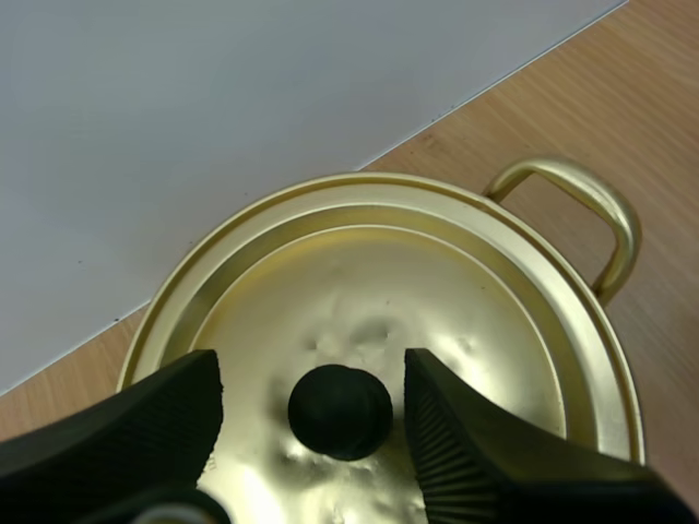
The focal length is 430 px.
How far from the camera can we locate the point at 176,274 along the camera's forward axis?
16.8cm

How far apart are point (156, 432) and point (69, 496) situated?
0.024m

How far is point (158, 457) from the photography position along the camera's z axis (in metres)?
0.086

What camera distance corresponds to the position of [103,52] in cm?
13.1

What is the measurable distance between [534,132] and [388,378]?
179 millimetres

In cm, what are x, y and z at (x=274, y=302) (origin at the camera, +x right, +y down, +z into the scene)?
(-3.1, 1.6, 16.1)

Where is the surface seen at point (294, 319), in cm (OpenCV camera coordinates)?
(-2.3, 2.1, 15.6)

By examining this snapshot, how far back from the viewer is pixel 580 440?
127mm

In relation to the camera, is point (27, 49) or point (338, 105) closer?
point (27, 49)

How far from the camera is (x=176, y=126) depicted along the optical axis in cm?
16.7

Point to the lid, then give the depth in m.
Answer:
[459, 305], 0.148 m

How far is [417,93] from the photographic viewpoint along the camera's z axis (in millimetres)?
231

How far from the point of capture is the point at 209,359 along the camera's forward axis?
0.376 ft

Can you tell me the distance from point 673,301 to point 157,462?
0.224 metres

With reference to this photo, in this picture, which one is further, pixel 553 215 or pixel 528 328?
pixel 553 215

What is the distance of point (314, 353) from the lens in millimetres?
148

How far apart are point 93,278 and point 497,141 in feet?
0.759
